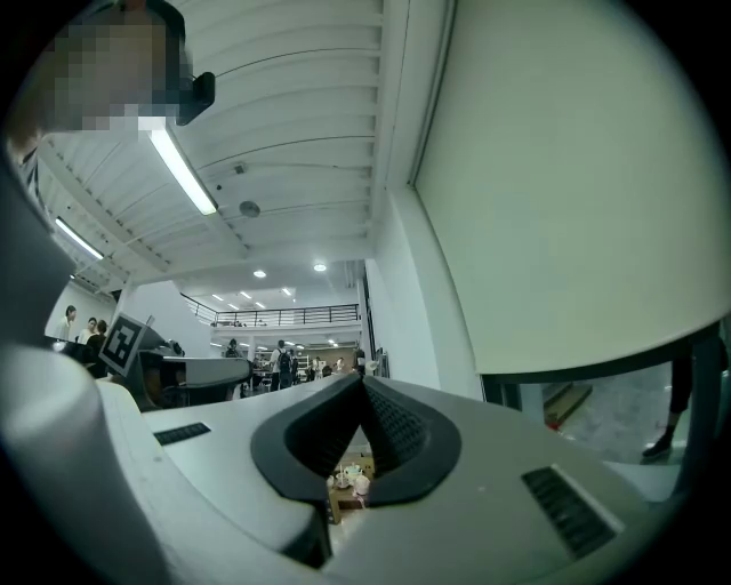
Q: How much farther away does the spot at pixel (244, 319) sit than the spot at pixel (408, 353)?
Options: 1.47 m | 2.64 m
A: 2.64 m
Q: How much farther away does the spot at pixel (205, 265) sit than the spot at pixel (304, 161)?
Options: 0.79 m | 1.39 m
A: 0.79 m
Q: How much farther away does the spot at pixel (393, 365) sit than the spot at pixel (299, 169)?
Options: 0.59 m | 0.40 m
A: 0.40 m
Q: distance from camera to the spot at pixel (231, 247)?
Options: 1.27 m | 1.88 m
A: 1.88 m
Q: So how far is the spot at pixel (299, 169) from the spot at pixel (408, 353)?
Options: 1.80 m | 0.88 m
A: 1.80 m
